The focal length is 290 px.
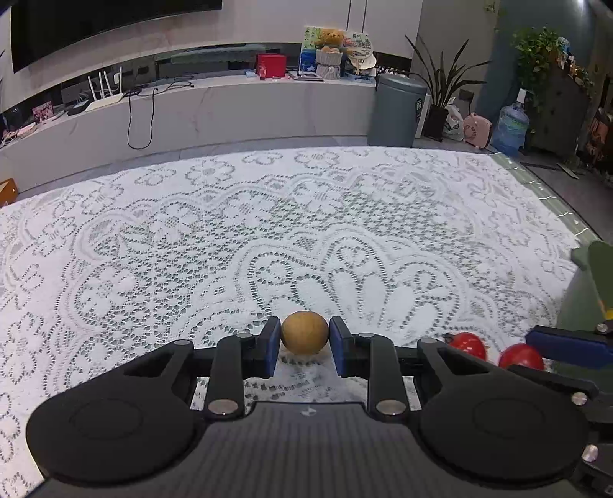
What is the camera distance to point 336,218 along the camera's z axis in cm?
27.2

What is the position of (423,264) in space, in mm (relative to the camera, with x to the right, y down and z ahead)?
(102, 8, 238)

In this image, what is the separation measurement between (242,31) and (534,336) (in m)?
1.640

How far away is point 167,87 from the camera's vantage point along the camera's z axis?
3.603 ft

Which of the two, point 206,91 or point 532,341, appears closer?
point 532,341

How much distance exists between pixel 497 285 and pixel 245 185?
0.911 ft

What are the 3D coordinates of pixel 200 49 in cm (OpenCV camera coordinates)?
(-57.7, -110.6, 115.8)

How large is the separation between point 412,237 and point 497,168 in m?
0.347

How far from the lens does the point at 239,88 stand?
3.730 ft

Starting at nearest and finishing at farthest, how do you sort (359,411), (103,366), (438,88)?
(359,411), (103,366), (438,88)

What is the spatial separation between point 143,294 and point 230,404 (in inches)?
6.58

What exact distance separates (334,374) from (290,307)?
57 mm

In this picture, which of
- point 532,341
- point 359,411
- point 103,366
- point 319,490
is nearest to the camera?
point 319,490

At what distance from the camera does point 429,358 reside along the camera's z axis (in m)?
0.081

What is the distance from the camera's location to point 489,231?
0.286 meters

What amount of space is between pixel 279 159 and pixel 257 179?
0.190 feet

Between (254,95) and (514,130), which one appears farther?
(514,130)

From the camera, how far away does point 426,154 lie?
1.380 feet

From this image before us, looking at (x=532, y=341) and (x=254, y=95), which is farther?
(x=254, y=95)

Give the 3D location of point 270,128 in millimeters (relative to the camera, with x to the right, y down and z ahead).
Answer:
(-188, -638, 1331)

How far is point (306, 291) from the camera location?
0.680 feet

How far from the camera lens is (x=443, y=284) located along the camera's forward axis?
0.223 m

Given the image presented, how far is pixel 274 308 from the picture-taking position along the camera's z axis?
0.640ft
